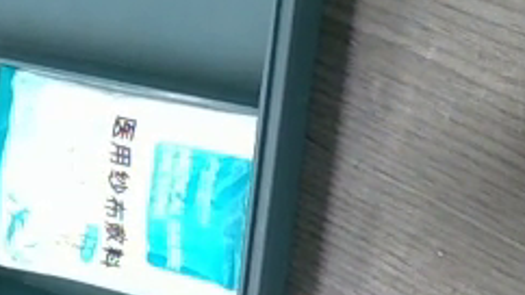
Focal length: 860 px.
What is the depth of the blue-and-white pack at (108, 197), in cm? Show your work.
Real span ≈ 5.5 cm
Endpoints: (93, 283), (127, 93)
Span in pixels = sqrt((127 - 93)^2 + (283 - 93)^2) = 193 px
Depth = focal length * real span / span in pixels = 860 * 5.5 / 193 = 24.5 cm
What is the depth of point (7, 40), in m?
0.255
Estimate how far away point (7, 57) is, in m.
0.241
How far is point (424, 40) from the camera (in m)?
0.202
